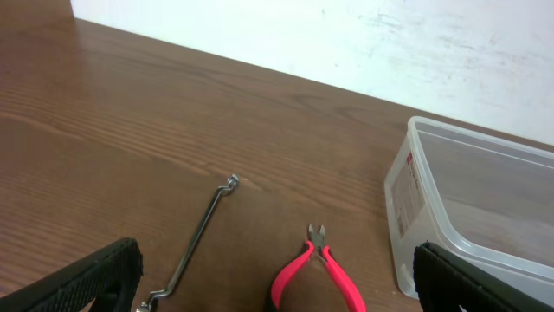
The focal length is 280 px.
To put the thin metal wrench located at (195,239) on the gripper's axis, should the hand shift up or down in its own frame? down
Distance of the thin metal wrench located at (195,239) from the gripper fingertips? 7.6 in
